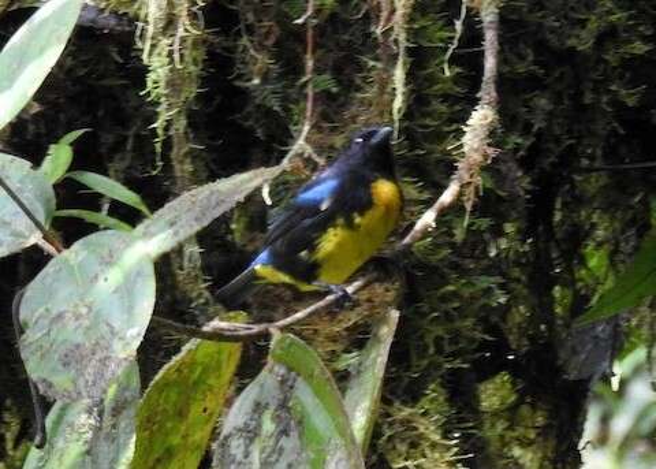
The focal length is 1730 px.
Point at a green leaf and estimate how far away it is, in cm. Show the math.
Location: (86, 315)
Edges: (47, 395), (127, 234)
Size in pixels = √((127 - 47)² + (395 - 234)²) = 180 px
True size ≈ 9.6 cm
Distance from the camera = focal length · true size / size in pixels = 1730 · 9.6 / 180 = 92.3 cm
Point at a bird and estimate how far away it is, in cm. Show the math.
Location: (330, 222)
Edges: (235, 305), (392, 130)
Size in pixels = √((392 - 235)² + (305 - 130)²) = 235 px
True size ≈ 17.0 cm
Distance from the camera = focal length · true size / size in pixels = 1730 · 17.0 / 235 = 125.1 cm
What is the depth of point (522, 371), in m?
1.379
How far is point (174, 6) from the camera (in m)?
1.236
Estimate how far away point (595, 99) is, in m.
1.303
